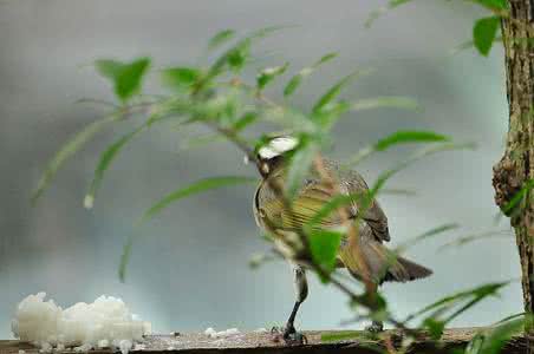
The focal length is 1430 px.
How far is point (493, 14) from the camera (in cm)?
61.2
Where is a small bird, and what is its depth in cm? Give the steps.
Position in the image: (308, 207)
Edge pixels: (256, 157), (410, 280)
Apparent size = sqrt((410 - 256)^2 + (280 - 157)^2) = 197 px
Physical size: about 13.5 cm
Depth = focal length * physical size / apparent size = 1430 * 13.5 / 197 = 98.0 cm
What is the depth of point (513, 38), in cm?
75.0
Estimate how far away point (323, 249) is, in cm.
54.5
